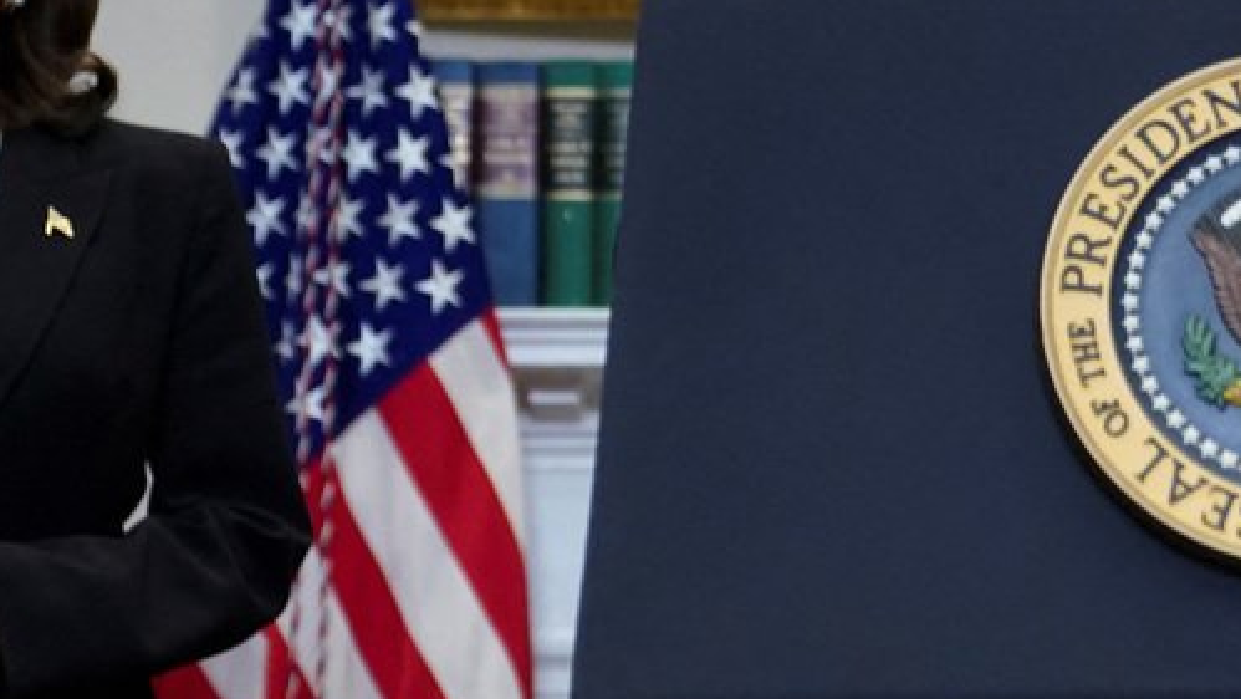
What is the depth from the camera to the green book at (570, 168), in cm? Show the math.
Edge pixels: (570, 59), (570, 307)
True size parallel to the image plane ≈ 31.2 cm
Size in pixels = 307 - 59 = 248 px
Focal length ≈ 3770 px
Distance from the camera = focal length × true size / size in pixels = 3770 × 31.2 / 248 = 474.3 cm
